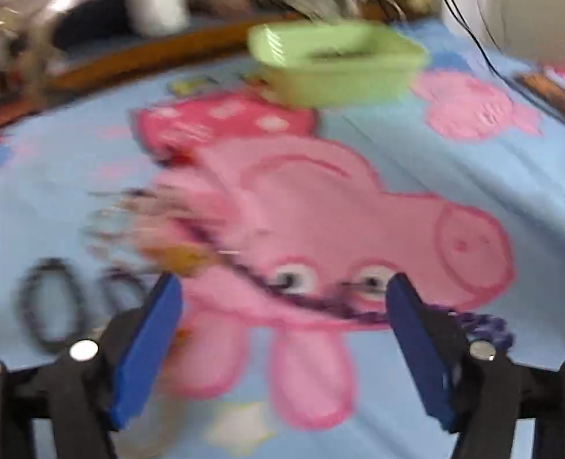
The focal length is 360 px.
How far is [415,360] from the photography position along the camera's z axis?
85 millimetres

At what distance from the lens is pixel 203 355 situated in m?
0.164

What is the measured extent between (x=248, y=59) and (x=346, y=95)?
21.8cm

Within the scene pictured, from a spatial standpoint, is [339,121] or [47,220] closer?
[47,220]

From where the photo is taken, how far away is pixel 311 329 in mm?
173

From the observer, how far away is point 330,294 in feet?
0.613

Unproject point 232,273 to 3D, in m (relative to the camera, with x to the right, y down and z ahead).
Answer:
(-0.028, 0.025, 0.199)

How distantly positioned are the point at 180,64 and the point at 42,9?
4.790ft

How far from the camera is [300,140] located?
29.0 cm

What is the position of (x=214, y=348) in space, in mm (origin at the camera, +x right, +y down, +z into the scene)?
(-34, 59, 167)

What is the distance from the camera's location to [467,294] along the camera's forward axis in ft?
0.587

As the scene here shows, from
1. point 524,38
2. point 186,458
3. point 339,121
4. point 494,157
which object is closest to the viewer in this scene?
point 186,458

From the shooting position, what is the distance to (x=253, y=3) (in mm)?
524

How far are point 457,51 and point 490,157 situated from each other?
320 mm

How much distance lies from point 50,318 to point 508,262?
282 mm

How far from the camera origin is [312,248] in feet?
0.689

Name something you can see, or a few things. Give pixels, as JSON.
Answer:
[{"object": "purple chain", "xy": [330, 307]}]

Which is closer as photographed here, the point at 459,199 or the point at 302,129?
the point at 459,199
